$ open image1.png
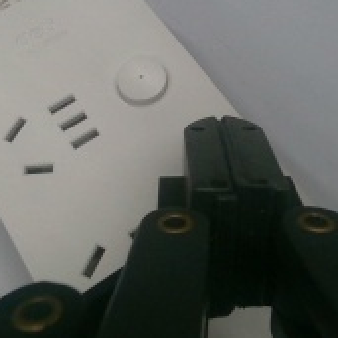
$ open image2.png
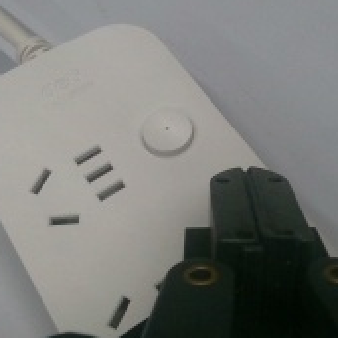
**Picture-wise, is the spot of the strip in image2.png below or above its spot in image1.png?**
below

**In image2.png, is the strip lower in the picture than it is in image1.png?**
yes

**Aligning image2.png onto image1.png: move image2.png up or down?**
up

